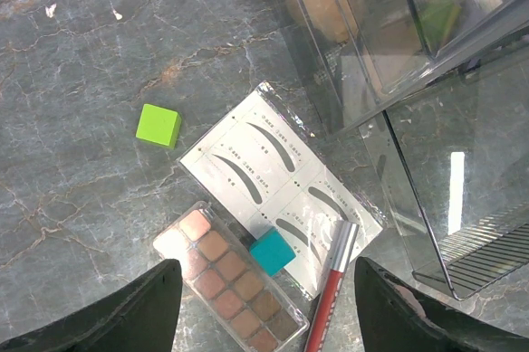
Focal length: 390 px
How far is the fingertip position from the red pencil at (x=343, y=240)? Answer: 6.8 inches
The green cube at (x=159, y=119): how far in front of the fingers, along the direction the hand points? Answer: 5.8 inches
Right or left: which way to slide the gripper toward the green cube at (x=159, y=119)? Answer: Left
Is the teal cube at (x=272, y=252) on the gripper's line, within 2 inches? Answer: Nope
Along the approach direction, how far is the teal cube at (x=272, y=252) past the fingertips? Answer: 3.2 inches
